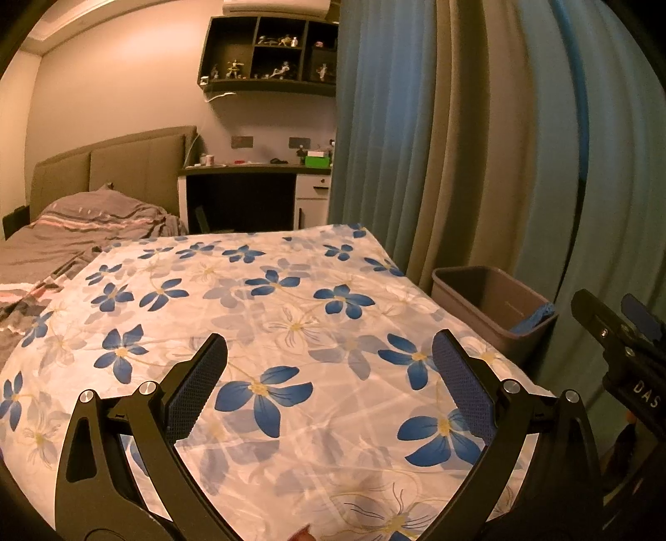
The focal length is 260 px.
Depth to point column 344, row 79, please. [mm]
1168
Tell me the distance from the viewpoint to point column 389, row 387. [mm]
262
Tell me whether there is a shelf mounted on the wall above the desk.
Yes, a dark shelf is mounted on the wall above the desk.
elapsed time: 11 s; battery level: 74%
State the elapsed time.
The elapsed time is 11 s.
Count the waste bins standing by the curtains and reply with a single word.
One
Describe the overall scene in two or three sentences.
This is a bedroom seen past two dark gripper fingers, with a flower-patterned sheet spread across the foreground. Behind it are a bed with a padded headboard, a desk with a dark top and a dark wall shelf holding small figures. Long blue and tan curtains hang on the right, with a brownish bin in front of them.
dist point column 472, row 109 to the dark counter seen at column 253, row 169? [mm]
1219
